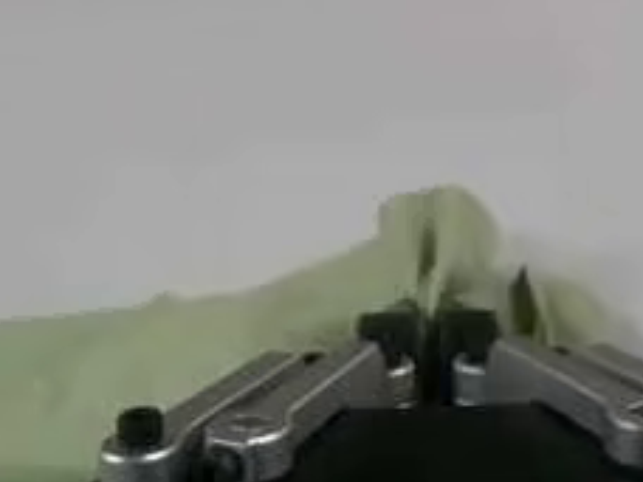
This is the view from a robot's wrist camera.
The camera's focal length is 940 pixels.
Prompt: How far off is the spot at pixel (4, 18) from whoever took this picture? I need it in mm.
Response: It's 519 millimetres away.

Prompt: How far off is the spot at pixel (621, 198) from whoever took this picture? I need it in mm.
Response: It's 334 millimetres away.

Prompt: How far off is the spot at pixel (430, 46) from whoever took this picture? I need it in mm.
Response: It's 443 millimetres away.

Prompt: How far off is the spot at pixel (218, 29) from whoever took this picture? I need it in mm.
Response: It's 480 millimetres away.

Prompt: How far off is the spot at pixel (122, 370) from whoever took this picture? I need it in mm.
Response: It's 295 millimetres away.

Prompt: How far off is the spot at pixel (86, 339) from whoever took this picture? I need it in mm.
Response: It's 302 millimetres away.

